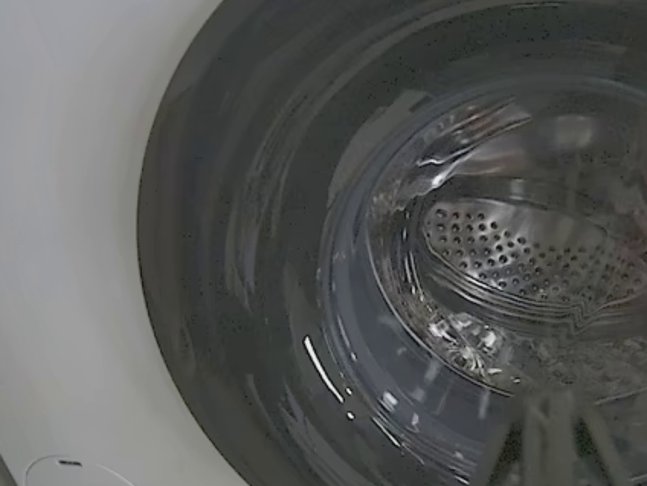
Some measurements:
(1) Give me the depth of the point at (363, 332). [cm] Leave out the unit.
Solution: 53.0
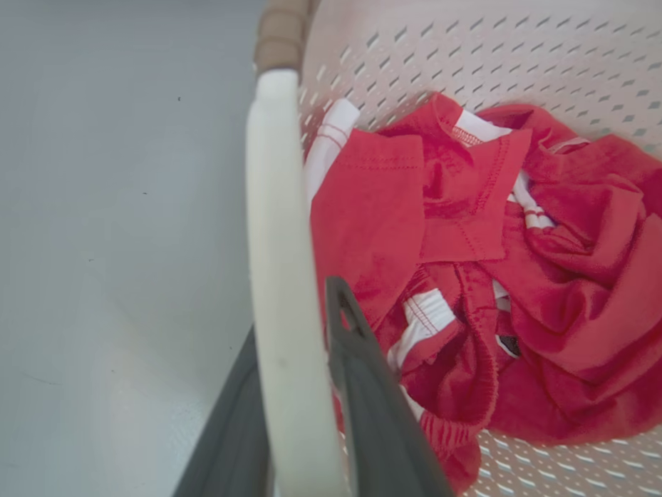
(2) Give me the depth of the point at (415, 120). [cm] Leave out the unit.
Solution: 18.5
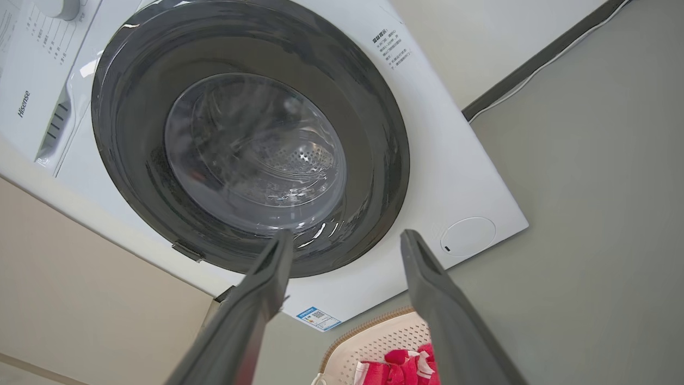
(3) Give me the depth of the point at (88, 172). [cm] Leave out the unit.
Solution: 47.9
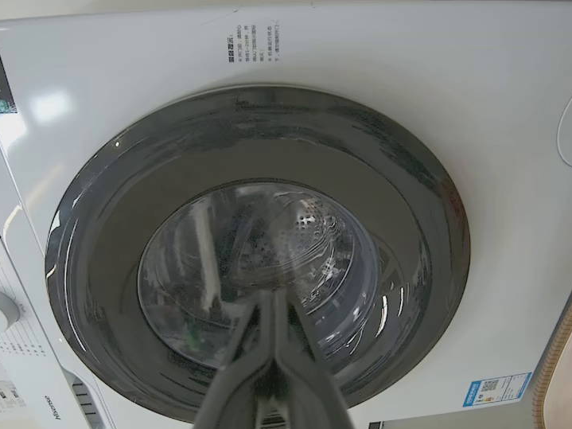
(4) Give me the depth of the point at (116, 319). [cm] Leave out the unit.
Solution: 46.6
